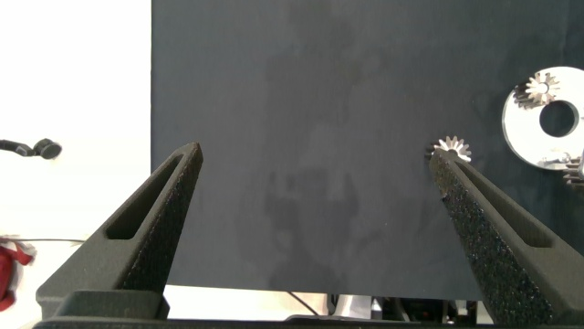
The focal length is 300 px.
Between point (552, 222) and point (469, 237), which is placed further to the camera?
point (552, 222)

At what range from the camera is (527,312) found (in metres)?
0.072

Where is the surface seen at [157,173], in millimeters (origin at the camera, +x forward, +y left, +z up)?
(98, 45, -3)

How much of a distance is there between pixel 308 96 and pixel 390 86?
11.8 centimetres

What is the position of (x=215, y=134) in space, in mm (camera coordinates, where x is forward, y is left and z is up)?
(446, 114, 44)

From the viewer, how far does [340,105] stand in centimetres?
43.2

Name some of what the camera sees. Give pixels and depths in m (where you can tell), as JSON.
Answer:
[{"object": "silver plate", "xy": [520, 123], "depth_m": 0.407}, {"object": "larger gear", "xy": [453, 147]}]

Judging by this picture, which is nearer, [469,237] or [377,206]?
[469,237]

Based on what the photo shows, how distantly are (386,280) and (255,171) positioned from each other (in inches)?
9.86

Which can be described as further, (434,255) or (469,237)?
(434,255)

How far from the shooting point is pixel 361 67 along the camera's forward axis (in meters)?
0.429

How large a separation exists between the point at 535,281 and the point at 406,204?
14.86 inches

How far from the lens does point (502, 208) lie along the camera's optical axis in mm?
93

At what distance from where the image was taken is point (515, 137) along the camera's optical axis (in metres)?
0.408

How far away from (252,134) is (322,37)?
0.176 m

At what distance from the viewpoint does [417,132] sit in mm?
426

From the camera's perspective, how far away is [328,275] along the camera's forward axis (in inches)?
17.31

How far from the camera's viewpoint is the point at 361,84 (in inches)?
16.90
